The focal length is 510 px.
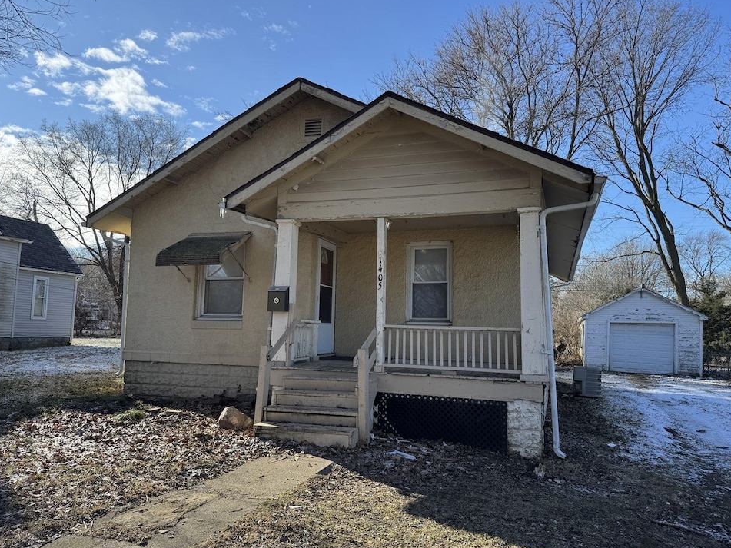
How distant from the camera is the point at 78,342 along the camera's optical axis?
943 inches

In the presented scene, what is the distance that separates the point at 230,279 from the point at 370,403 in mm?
4210

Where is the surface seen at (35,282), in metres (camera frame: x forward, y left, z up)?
(19.67, 12.81, -0.33)

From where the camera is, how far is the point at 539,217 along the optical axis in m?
6.50

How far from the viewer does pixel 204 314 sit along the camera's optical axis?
31.5 ft

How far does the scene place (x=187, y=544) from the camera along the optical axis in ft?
11.5

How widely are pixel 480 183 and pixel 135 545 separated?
544cm

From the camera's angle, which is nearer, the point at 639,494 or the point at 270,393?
the point at 639,494

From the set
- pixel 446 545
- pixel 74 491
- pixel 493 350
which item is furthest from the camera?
pixel 493 350

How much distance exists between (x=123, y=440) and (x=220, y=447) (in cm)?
126

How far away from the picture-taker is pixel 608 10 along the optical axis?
19.1m

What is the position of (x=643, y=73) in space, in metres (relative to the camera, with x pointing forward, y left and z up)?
(21.80, -11.84, 8.54)

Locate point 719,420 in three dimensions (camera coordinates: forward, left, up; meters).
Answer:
(10.14, -6.98, -2.88)

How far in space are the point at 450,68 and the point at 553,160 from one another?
15.6 m

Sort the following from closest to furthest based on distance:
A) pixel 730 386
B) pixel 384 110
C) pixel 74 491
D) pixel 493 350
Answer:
pixel 74 491 → pixel 384 110 → pixel 493 350 → pixel 730 386

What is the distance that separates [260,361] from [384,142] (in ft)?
11.5

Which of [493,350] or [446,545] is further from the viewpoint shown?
[493,350]

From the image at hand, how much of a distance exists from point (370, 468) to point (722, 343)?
22.8 metres

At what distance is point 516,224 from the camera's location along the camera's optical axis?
27.9 feet

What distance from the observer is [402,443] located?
6506mm

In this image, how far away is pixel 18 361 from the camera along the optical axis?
48.0 feet

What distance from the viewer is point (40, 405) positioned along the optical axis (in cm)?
801

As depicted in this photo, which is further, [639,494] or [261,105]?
[261,105]
